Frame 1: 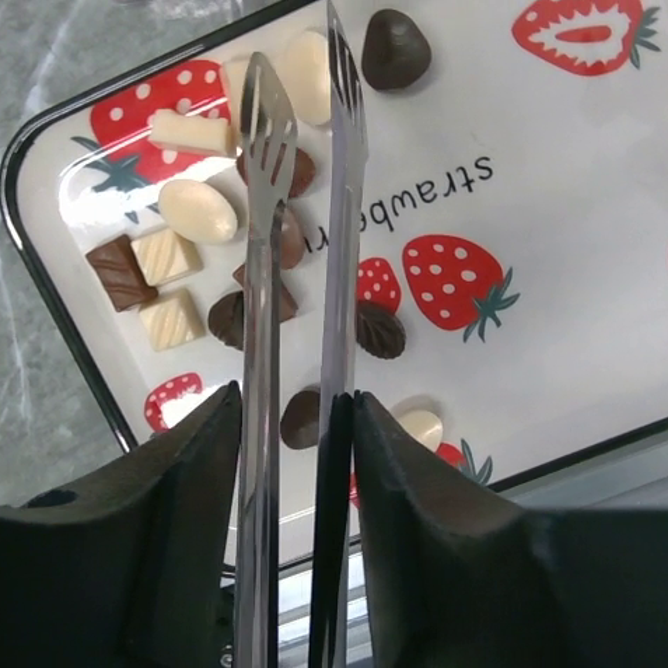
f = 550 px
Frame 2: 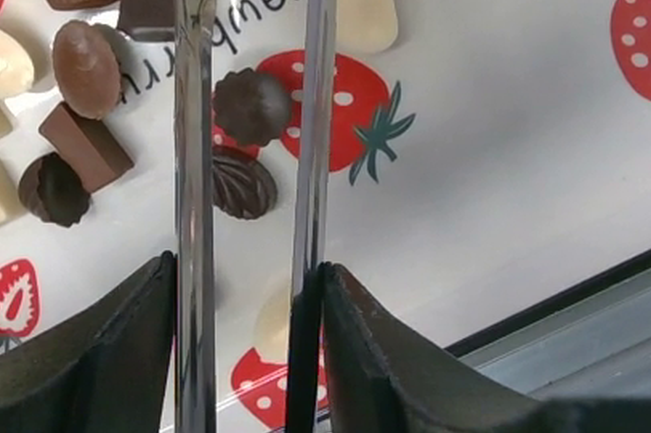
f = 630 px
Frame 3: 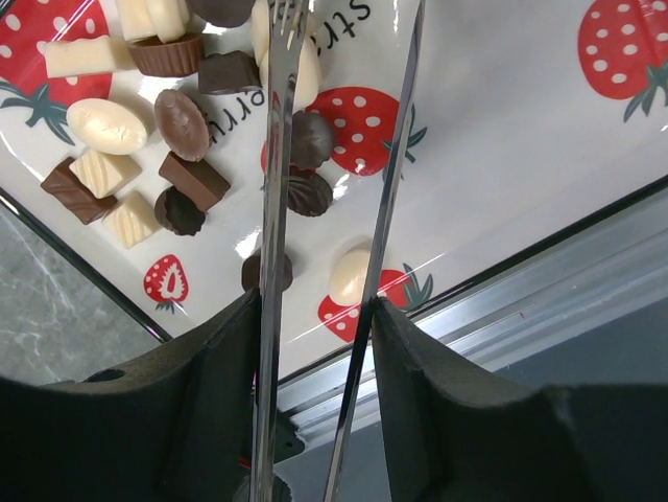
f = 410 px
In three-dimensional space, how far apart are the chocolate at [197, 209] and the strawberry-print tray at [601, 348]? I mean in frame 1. 8.7 in
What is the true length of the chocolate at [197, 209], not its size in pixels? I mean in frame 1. 1.6 in
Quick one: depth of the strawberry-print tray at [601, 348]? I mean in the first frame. 11.5 in
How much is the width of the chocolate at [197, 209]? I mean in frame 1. 1.1 in
